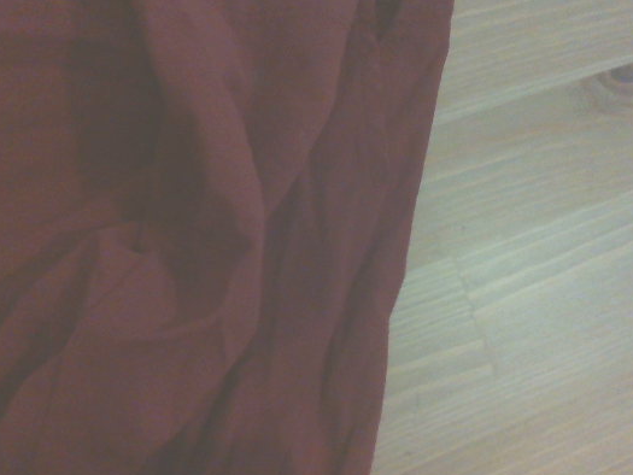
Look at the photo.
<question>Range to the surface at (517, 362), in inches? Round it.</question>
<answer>11</answer>
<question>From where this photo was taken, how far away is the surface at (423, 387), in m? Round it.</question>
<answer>0.26</answer>
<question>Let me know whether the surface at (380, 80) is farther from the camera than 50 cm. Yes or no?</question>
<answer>No</answer>
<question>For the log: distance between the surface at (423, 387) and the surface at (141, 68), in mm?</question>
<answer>147</answer>
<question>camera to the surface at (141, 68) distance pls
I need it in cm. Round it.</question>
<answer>24</answer>
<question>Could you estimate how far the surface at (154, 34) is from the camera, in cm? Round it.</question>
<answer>24</answer>
